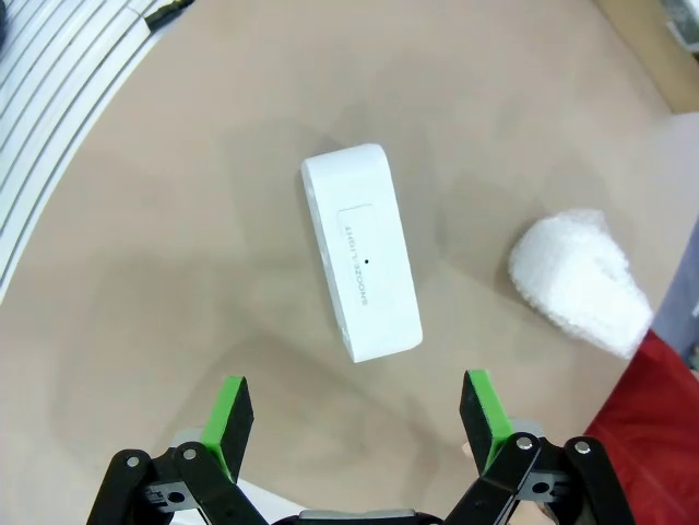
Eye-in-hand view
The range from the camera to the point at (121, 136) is 253 millimetres.
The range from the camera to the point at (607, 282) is 266 millimetres.
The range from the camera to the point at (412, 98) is 297 millimetres.
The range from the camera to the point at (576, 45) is 323 millimetres.
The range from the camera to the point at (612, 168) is 354 millimetres.
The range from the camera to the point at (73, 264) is 258 millimetres.
